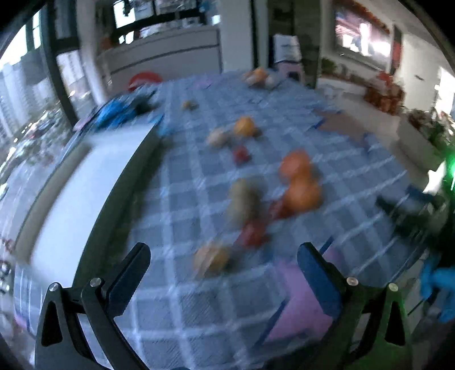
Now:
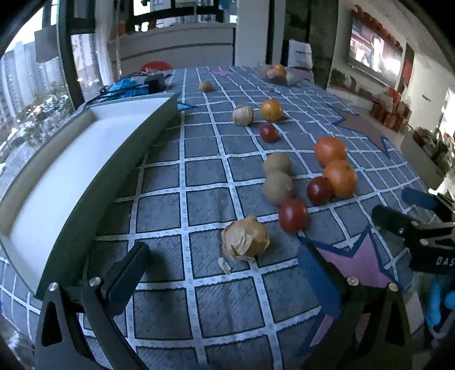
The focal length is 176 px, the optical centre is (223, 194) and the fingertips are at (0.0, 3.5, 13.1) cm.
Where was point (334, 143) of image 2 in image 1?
[300, 159]
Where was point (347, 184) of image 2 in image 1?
[309, 201]
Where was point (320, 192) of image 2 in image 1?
[281, 210]
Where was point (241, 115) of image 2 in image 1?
[214, 140]
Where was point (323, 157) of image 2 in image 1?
[288, 175]
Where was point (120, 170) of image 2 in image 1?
[116, 205]
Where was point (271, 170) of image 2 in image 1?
[236, 197]
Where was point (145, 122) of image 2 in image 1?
[132, 157]
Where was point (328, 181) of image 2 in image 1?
[289, 199]
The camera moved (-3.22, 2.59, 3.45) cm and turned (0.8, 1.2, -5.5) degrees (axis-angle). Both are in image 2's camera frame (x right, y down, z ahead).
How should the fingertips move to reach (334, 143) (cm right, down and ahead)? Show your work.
In image 1: (300, 159)
Lens distortion: too large to triangulate
Depth ≈ 15.5 cm
Right of the camera ≈ 11.9 cm
Down from the camera ≈ -5.4 cm
From the fingertips = (right, down, depth) - fingertips = (11.9, -5.4, 15.5) - (0.0, 3.5, 13.1) = (11.9, -8.9, 2.4) cm
Would the fingertips close on that exact spot? no
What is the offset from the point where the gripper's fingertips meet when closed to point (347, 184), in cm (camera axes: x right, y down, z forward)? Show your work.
In image 1: (309, 201)
Lens distortion: too large to triangulate
Depth ≈ 12.7 cm
Right of the camera ≈ 11.0 cm
Down from the camera ≈ -0.8 cm
From the fingertips = (right, down, depth) - fingertips = (11.0, -0.8, 12.7) - (0.0, 3.5, 13.1) = (11.0, -4.3, -0.4) cm
Would the fingertips close on that exact spot? no
